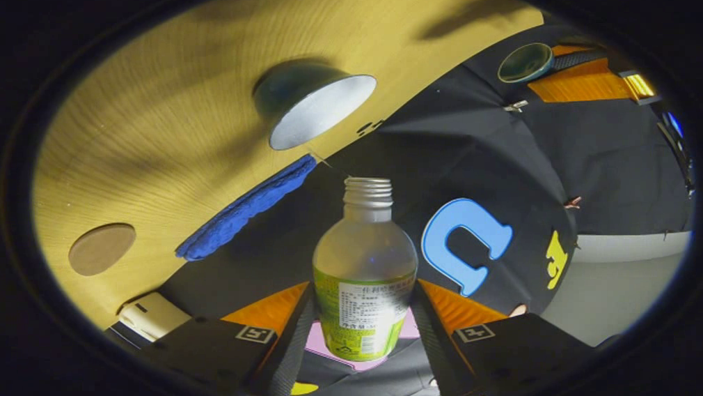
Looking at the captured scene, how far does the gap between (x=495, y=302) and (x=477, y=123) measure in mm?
748

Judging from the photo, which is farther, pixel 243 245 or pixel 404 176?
pixel 404 176

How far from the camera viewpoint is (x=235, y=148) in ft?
0.616

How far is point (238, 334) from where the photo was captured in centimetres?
5.8

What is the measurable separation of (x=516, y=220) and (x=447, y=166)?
1.058 ft

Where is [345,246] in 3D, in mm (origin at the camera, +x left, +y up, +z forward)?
(3, -29, 111)

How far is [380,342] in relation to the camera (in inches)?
4.20

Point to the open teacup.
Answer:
[313, 107]

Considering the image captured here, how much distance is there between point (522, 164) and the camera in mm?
487

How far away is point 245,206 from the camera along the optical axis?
0.328 metres

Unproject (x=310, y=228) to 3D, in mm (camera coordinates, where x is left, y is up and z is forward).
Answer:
(99, -82, 500)

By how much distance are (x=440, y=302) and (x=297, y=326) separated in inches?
3.14

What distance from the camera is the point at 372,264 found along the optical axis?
0.104 meters

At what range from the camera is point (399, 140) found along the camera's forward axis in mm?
625

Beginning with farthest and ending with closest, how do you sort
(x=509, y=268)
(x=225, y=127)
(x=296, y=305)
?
(x=509, y=268), (x=225, y=127), (x=296, y=305)

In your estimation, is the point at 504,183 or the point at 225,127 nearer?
the point at 225,127

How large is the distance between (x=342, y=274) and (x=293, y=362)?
0.062m

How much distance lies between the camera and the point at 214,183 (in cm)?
20.9
